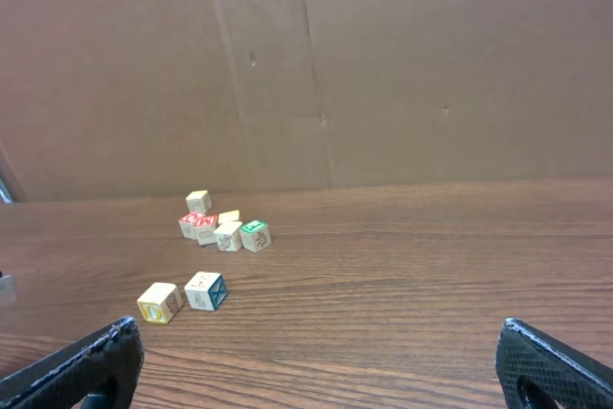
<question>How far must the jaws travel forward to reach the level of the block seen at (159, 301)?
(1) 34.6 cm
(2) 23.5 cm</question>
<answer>2</answer>
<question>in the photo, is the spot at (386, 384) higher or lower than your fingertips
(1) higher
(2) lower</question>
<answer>2</answer>
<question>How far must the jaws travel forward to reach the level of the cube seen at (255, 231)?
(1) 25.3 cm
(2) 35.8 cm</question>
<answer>2</answer>
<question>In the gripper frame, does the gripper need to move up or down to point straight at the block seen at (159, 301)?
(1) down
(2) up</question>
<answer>1</answer>
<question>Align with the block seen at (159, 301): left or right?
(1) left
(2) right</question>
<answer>1</answer>
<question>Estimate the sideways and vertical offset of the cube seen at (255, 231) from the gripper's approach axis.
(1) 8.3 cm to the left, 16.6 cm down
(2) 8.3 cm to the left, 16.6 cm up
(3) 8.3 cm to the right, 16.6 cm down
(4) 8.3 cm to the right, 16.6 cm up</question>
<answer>1</answer>
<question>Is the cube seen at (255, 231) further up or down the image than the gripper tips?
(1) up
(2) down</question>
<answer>1</answer>
